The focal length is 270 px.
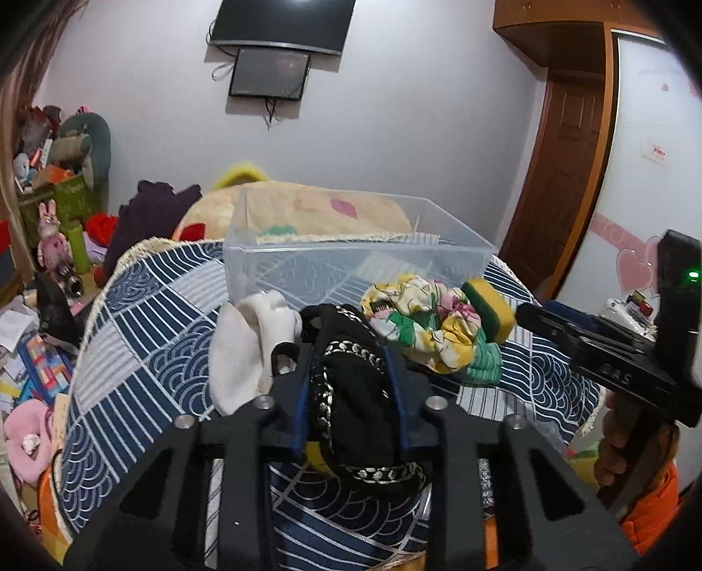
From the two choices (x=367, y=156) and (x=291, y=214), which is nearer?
(x=291, y=214)

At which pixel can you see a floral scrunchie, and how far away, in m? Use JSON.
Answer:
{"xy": [417, 321], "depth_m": 0.184}

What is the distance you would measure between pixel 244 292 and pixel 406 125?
65.54 inches

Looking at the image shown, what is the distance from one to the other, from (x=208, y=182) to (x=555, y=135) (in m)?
2.543

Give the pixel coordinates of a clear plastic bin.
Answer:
(351, 259)

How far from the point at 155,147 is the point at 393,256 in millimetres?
1603

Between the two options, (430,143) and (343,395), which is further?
(430,143)

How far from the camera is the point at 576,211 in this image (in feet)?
4.537

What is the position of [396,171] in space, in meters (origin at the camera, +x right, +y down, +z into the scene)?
(0.291, -0.725, 1.624)

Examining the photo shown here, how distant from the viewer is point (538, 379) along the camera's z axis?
20.4 cm

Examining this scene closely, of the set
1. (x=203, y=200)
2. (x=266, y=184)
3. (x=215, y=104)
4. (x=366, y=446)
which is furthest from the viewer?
(x=215, y=104)

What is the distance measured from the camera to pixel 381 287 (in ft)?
0.632

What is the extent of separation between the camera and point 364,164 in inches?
60.63

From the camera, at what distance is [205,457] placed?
0.059 metres

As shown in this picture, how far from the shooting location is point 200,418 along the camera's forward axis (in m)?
0.140

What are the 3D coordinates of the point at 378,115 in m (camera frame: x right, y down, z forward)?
(0.161, -1.000, 1.381)

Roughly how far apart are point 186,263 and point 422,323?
266 mm

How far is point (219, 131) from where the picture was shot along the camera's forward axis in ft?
3.853

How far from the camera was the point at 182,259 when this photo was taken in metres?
0.281

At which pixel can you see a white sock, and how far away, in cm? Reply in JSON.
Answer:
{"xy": [249, 347], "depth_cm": 14.6}
